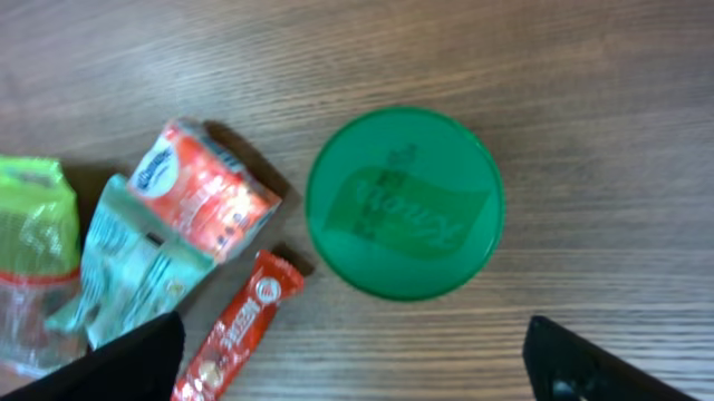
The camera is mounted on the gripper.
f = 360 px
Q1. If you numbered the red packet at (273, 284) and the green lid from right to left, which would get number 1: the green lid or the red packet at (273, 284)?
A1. the green lid

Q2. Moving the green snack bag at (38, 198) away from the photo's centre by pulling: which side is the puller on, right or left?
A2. left

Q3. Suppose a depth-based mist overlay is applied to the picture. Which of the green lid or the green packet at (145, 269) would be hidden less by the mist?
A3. the green lid

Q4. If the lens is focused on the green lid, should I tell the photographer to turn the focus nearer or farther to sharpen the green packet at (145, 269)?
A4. farther

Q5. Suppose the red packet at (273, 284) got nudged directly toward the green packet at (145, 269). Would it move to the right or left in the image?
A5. left

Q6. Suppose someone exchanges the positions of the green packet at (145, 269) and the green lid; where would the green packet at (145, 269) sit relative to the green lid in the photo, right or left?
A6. right

